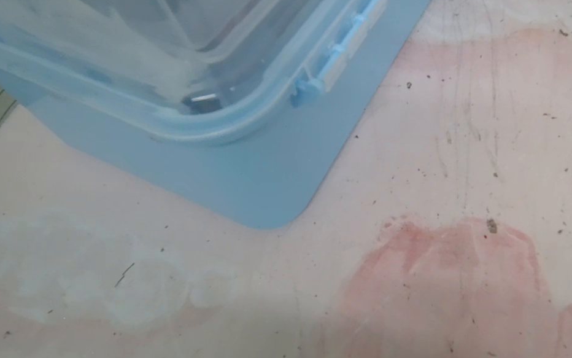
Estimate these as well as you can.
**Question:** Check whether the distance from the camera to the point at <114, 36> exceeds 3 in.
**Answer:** yep

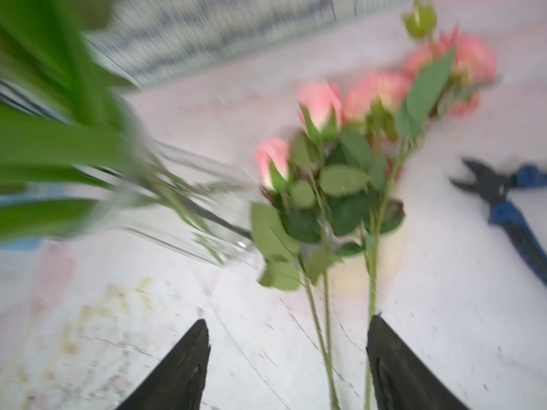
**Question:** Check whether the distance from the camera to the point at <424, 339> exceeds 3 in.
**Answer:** yep

